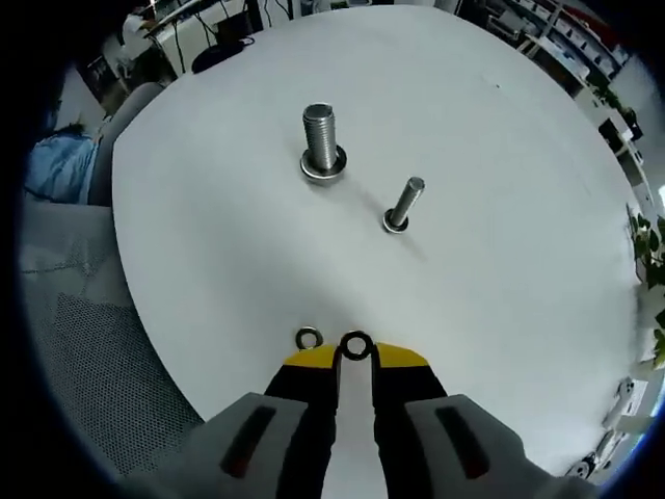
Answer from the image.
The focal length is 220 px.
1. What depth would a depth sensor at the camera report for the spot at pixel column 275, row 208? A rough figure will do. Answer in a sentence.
Its depth is about 7in.
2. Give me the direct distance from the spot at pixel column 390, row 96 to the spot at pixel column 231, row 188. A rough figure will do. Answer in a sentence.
The distance is about 8in.
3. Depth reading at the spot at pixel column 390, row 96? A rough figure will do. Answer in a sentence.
It's about 8in away.
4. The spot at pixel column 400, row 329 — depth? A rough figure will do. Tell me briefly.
6in.
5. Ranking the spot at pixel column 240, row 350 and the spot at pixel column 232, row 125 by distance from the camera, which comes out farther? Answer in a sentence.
The spot at pixel column 232, row 125 sits farther back.
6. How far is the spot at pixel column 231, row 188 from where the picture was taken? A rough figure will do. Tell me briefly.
Approximately 7in.
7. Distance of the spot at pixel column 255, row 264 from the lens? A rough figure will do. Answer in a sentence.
I'd estimate 6in.
